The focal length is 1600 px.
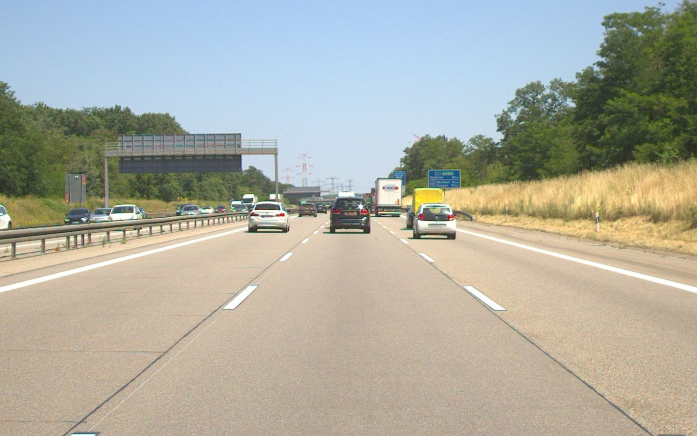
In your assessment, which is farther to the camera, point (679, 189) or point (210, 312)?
point (679, 189)

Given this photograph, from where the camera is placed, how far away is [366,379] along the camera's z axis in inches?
528

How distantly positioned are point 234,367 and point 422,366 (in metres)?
1.71

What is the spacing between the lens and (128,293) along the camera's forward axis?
25.3 metres

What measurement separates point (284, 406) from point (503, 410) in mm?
1615

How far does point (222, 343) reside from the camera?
16.8m

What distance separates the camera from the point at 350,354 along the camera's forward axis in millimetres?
15651

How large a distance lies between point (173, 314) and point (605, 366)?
7.61 meters

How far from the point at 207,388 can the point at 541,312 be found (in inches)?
378

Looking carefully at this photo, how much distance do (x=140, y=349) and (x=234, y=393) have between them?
3.56 metres

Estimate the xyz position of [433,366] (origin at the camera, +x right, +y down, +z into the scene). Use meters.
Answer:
(0.78, 1.34, 14.57)

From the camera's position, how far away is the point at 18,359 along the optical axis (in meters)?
14.9

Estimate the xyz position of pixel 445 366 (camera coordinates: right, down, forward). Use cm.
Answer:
(89, 134, 1457)

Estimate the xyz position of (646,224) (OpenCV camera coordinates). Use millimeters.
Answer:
(11825, 270, 63170)

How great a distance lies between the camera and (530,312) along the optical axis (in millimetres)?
21672

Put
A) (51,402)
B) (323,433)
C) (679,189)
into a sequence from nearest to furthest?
(323,433) → (51,402) → (679,189)

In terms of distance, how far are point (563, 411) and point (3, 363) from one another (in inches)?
219

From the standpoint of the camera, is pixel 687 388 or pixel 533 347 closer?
pixel 687 388

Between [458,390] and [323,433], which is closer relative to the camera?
[323,433]

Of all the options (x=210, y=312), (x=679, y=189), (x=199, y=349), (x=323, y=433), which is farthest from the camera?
(x=679, y=189)

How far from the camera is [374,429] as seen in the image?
10636 mm

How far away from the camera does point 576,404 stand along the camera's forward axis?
38.9 ft

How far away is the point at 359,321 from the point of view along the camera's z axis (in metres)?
19.8
